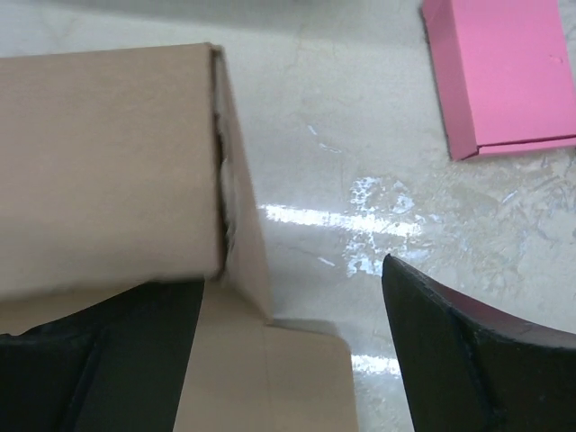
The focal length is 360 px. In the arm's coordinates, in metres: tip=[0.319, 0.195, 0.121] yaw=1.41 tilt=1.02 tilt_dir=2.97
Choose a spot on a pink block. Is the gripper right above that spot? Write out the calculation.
Pink block: at (502, 71)
Spot straight below the gripper: (289, 268)
Error right in the image ≈ 0.151 m
Error up in the image ≈ 0.138 m
Image right, in the arm's axes = (cos(yaw), sin(yaw)) = (cos(1.41), sin(1.41)) = (0.160, 0.987)
Image up, in the arm's axes = (-sin(yaw), cos(yaw)) = (-0.987, 0.160)
Move = error right · image right + error up · image up = 0.151 · (0.160, 0.987) + 0.138 · (-0.987, 0.160) = (-0.112, 0.171) m
New position = tip + move = (0.319, 0.195) + (-0.112, 0.171) = (0.207, 0.366) m
Length of the move = √((-0.112)² + 0.171²) = 0.204 m
Lined up (within 0.02 m)? 0.204 ≥ 0.02, so no
